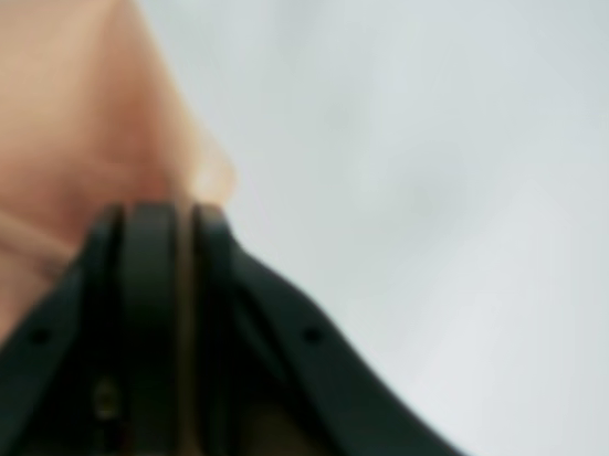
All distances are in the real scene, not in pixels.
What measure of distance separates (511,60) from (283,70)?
0.105 m

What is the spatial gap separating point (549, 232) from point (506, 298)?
3.7cm

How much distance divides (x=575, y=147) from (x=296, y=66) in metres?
0.132

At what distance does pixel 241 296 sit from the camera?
93 millimetres

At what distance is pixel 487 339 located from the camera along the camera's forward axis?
27.3cm

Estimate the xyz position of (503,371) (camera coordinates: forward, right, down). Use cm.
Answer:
(27.4, 8.1, 6.1)

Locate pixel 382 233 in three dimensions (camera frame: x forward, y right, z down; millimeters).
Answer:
(262, 30, 3)

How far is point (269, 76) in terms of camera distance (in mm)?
254

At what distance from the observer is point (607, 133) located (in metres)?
0.310

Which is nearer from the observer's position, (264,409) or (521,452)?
(264,409)

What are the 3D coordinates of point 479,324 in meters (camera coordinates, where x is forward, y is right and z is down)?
(0.273, 0.071, 0.041)

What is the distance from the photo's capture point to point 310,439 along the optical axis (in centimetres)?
7.1

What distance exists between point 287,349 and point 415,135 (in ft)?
0.678

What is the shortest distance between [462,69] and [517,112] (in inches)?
1.24

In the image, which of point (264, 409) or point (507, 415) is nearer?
point (264, 409)

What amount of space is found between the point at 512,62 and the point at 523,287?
0.099 meters

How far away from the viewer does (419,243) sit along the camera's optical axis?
268 millimetres

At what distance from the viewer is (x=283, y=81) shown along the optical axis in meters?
0.256

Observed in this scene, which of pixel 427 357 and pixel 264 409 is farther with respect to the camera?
pixel 427 357

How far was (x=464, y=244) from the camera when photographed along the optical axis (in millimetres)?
276

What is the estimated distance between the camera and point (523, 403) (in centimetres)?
27.6
